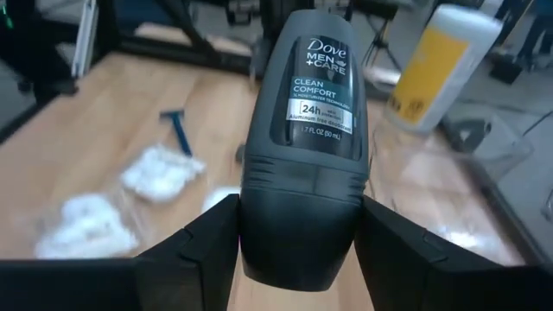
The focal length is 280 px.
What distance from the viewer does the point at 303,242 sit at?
0.09 meters

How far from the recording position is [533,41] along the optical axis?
3.70m

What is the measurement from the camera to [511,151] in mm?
423

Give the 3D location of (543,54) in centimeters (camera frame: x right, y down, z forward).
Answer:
(366.4, -139.0, 376.3)

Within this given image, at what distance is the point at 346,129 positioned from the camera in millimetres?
97

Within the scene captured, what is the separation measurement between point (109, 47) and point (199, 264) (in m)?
0.67

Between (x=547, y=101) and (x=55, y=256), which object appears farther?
(x=547, y=101)

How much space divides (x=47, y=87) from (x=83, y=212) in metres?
0.29

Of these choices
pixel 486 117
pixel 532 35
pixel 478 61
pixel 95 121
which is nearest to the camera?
pixel 95 121

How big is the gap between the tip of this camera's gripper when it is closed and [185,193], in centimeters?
28.1

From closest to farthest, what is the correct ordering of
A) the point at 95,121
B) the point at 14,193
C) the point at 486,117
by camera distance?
1. the point at 14,193
2. the point at 95,121
3. the point at 486,117

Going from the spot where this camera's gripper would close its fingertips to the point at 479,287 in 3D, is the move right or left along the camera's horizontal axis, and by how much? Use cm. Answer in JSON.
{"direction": "right", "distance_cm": 2.4}

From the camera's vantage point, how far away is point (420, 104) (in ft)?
1.75

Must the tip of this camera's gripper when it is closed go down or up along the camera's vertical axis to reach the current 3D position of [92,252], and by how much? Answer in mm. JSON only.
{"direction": "down", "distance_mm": 74}

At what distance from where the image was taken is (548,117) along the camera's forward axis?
291.8cm

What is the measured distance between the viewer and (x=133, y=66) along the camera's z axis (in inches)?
22.22

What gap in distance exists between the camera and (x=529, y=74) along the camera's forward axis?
3.82 meters

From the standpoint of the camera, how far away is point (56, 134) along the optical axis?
0.40 meters

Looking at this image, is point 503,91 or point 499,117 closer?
point 499,117

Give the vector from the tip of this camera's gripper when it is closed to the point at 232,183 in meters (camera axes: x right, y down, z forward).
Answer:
(-0.069, 0.018, 0.278)

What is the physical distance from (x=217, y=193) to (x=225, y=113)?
0.680ft

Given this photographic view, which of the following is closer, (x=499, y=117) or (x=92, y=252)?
(x=92, y=252)

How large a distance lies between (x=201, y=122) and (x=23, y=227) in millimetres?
267

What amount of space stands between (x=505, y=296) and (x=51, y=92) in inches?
23.29

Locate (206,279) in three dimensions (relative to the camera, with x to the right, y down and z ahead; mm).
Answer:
(-16, 29, 65)

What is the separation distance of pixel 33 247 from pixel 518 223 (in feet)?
2.01

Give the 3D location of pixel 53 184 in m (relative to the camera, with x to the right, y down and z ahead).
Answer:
(-0.268, 0.033, 0.336)
